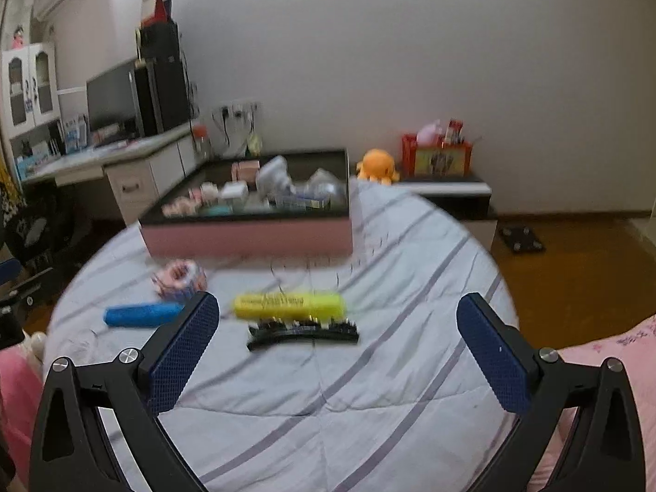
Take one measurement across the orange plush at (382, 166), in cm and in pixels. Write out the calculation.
True span: about 16.7 cm
Edges: (359, 161), (396, 170)
Span in the image = sqrt((396 - 359)^2 + (170 - 161)^2) = 38 px
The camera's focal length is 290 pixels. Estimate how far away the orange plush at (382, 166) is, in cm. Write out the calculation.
Depth = focal length * true span / span in the image = 290 * 16.7 / 38 = 127.4 cm
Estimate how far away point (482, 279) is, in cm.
26.2
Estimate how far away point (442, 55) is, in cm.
121.7
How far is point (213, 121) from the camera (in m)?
1.425
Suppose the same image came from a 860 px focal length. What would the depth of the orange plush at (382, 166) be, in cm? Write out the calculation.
Depth = focal length * true span / span in the image = 860 * 16.7 / 38 = 377.9 cm
